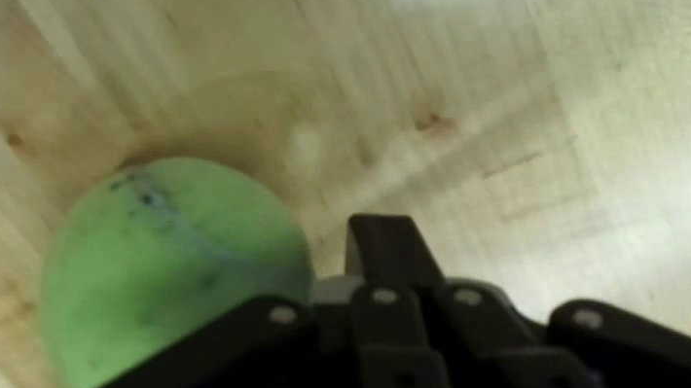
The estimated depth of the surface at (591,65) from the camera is 18.2cm.
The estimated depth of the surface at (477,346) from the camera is 11.4cm.
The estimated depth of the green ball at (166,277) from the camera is 15.3cm.
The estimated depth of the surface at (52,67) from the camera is 16.5cm.
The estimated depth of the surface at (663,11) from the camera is 17.7cm.
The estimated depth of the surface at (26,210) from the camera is 18.3cm.
